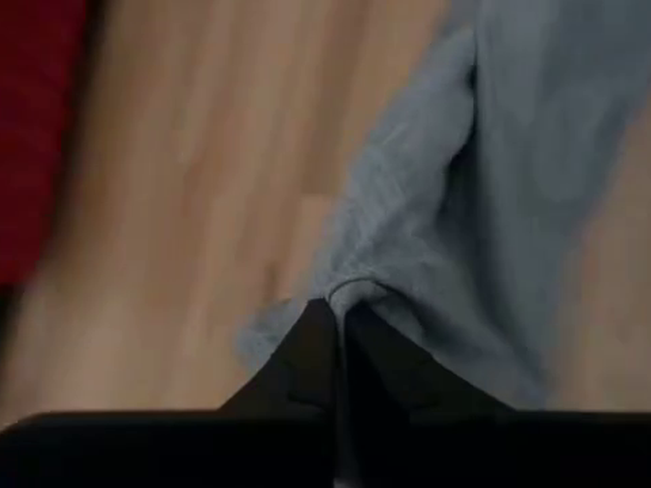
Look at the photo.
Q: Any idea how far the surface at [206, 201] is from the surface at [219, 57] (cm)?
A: 12.6 centimeters.
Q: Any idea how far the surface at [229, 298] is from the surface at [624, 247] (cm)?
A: 24.8 centimeters.
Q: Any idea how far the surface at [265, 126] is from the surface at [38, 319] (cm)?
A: 25.8 centimeters.
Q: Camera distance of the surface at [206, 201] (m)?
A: 0.340 meters.
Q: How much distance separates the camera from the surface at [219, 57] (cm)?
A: 36.6 centimeters.
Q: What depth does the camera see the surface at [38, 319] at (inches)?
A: 14.4 inches.
